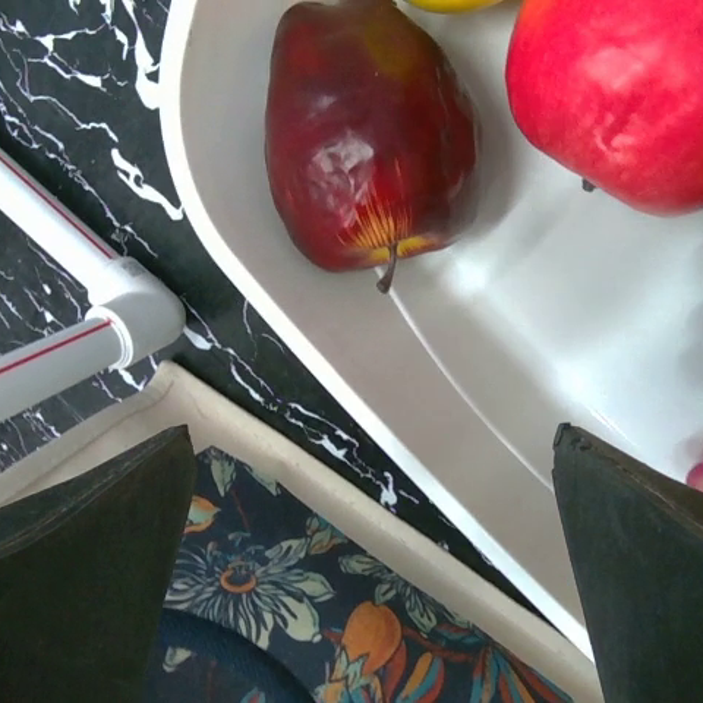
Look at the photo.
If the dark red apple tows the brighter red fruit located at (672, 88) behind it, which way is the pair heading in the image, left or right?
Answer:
Left
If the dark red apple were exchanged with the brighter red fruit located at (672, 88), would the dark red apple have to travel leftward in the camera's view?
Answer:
No
